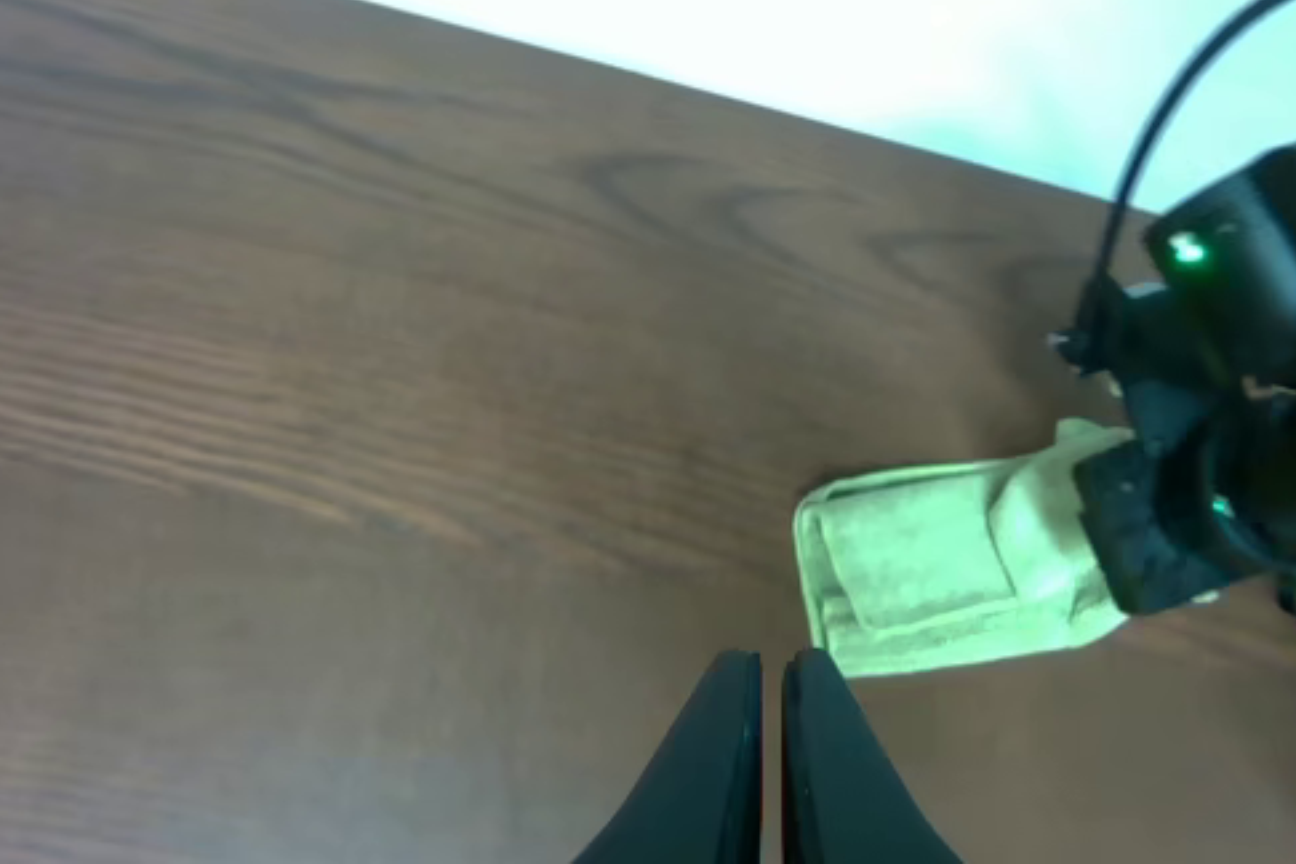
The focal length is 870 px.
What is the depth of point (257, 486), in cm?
41.8
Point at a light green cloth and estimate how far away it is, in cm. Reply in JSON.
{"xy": [953, 580], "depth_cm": 47.8}
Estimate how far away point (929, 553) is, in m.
0.482
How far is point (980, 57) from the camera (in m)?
0.602
